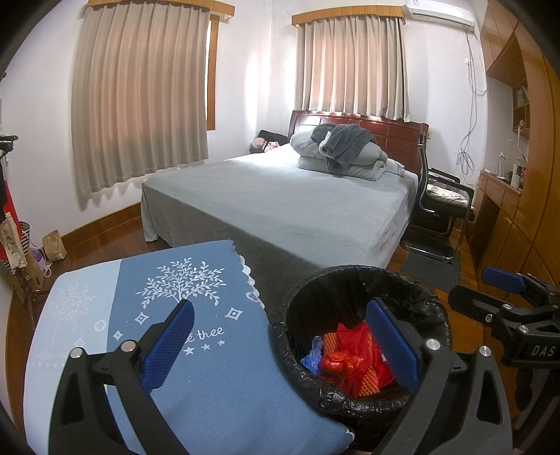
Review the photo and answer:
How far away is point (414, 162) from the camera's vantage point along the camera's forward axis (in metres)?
1.82

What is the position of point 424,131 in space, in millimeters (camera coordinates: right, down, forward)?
(1511, -1130, 1666)

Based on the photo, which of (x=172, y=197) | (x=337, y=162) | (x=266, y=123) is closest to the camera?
(x=172, y=197)

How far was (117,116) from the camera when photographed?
1282mm

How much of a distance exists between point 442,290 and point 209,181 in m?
1.66

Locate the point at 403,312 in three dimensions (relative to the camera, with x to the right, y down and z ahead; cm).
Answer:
(27.0, 16.0, 39.6)

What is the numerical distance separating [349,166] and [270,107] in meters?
2.03

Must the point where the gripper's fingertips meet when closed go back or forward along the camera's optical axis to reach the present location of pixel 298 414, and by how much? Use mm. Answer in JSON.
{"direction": "forward", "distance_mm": 81}

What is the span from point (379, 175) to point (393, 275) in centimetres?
133.2

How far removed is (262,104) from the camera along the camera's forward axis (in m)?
2.72

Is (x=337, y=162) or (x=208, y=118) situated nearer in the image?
(x=337, y=162)

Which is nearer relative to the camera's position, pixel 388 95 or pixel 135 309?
pixel 135 309

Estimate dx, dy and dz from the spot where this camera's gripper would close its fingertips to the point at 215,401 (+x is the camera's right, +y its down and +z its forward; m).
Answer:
(-0.088, 0.188, 0.091)

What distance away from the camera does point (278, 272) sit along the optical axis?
0.74 m

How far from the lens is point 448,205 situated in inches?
46.55

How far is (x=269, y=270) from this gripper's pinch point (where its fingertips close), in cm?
64.9

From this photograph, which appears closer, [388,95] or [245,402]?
[245,402]

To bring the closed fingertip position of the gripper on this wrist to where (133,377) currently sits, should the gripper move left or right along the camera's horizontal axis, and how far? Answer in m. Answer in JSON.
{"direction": "left", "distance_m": 0.051}

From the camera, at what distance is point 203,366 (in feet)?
0.89

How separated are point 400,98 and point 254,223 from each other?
218.0cm

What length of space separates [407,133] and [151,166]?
267.0 cm

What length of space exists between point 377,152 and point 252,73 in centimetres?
222.7

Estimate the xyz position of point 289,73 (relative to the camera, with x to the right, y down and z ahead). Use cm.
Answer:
(13.4, -230.9, 234.2)

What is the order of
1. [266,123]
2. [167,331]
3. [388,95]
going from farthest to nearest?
[266,123] > [388,95] > [167,331]

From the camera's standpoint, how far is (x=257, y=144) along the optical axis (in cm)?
275.7

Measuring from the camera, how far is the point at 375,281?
45.0cm

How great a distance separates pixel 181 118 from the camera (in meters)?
1.82
